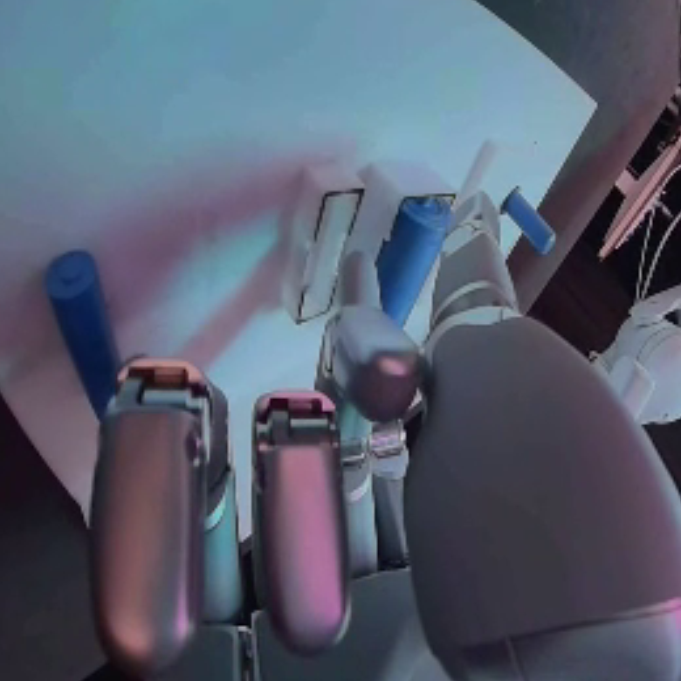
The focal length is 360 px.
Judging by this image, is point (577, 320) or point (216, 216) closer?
point (216, 216)

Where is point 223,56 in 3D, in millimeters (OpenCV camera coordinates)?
(-32, -56, 78)

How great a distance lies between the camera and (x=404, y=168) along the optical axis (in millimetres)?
143

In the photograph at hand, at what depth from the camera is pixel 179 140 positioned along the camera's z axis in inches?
3.39

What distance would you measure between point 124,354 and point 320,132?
0.297ft

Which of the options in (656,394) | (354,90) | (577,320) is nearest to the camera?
(354,90)

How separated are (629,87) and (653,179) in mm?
1299

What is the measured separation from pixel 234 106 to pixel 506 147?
167 mm

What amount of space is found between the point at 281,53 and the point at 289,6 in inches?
0.42

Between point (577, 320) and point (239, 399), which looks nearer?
point (239, 399)

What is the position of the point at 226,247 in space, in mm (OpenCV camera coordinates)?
(-40, -25, 119)

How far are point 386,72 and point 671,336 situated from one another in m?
0.342

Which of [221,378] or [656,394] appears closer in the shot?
[221,378]

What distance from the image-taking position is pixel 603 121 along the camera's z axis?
0.268m

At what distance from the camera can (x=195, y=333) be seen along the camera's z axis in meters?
0.134

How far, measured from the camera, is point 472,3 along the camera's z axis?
0.105 meters

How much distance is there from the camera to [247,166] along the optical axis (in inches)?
4.10

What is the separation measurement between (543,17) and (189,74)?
0.162 metres

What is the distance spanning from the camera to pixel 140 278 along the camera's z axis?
0.104 meters

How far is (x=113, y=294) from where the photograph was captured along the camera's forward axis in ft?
0.330

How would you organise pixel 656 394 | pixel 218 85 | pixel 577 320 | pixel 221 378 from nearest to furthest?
1. pixel 218 85
2. pixel 221 378
3. pixel 656 394
4. pixel 577 320

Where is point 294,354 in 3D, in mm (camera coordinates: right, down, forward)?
(-25, 6, 191)

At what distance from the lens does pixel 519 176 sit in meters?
0.224
